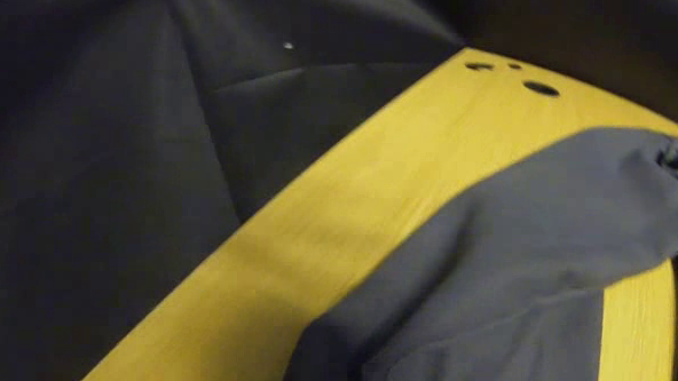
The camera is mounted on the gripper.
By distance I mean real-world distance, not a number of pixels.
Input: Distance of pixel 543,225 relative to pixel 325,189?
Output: 14.4 cm.
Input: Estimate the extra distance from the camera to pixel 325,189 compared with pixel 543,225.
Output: 4.4 cm.
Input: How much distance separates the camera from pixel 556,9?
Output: 42.0 cm.
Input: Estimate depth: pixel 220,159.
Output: 57.5 cm.
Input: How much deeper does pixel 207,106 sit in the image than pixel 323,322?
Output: 36.9 cm.
